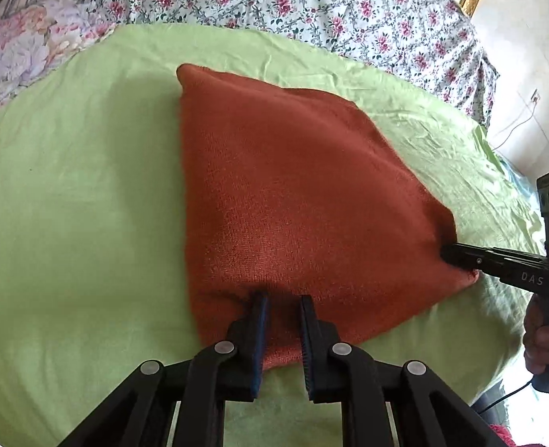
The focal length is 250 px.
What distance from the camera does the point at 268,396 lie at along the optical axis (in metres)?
0.100

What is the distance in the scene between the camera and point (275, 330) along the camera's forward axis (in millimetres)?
112

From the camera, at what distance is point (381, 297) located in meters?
0.139

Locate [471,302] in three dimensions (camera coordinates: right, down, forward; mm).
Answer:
(180, 69, 162)

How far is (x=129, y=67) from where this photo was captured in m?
0.300

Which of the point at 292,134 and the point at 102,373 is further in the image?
the point at 292,134

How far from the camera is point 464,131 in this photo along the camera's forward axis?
0.566 m

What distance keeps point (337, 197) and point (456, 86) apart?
0.854 metres

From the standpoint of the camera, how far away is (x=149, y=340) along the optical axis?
0.102 m

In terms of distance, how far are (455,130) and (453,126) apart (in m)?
0.028

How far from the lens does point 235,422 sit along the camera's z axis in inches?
3.48

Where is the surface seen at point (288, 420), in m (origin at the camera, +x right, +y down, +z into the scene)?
(0.006, 0.099, 0.095)

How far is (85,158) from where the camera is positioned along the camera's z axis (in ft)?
0.538

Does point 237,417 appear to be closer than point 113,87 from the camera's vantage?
Yes

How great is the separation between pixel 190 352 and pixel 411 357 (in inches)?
5.67

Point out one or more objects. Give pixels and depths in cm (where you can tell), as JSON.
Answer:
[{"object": "orange knit garment", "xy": [288, 193], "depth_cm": 15.1}, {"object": "green sheet", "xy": [69, 209]}, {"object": "floral bedspread", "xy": [327, 10]}]

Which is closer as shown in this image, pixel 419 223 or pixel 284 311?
pixel 284 311
